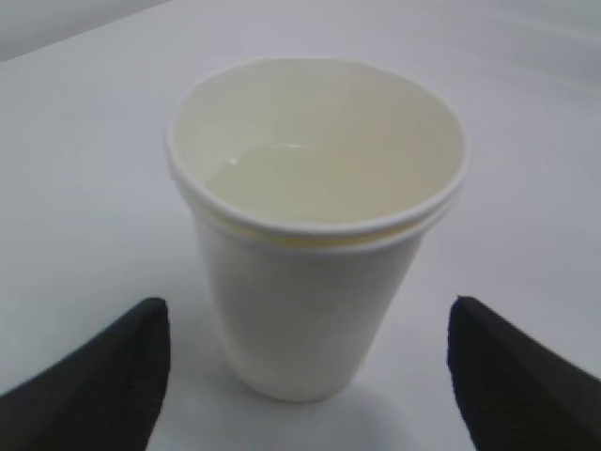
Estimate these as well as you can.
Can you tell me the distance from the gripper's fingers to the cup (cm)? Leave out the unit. 2.4
